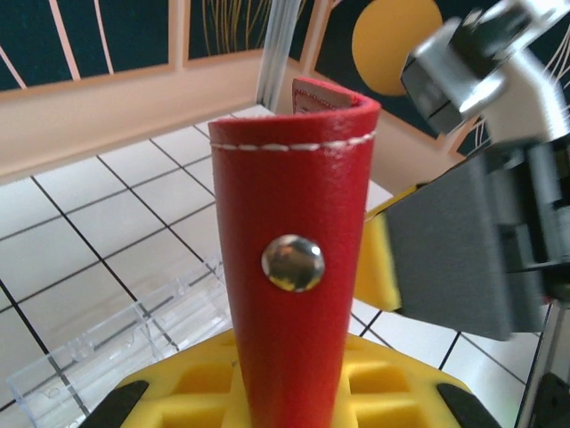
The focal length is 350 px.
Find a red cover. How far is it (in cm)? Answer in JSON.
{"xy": [291, 173], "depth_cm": 4.3}
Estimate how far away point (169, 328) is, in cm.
40.9
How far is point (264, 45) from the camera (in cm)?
79.6
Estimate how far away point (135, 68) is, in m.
0.59
